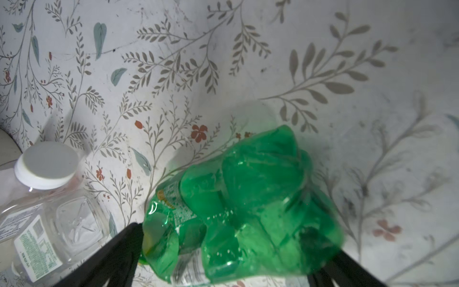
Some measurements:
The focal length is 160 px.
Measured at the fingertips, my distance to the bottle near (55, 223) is 17.6cm.
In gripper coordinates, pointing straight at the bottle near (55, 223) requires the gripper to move down.
